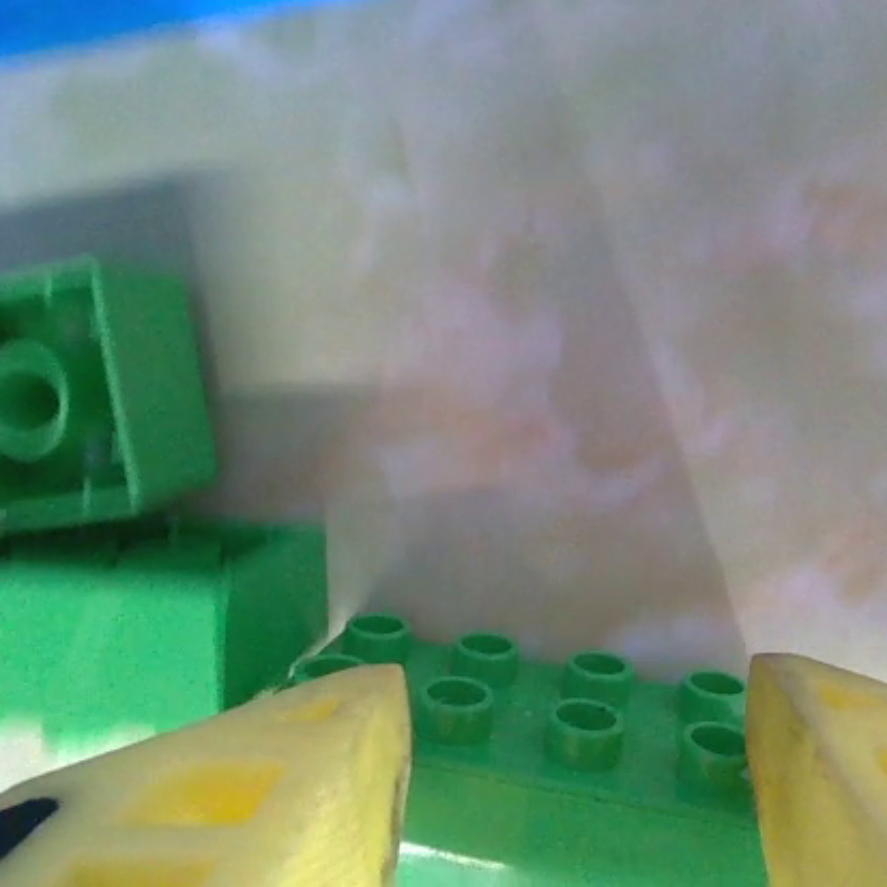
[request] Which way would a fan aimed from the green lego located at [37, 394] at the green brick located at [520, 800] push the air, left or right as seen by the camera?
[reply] right
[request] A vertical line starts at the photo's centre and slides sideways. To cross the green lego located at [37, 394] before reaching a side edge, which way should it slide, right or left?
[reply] left
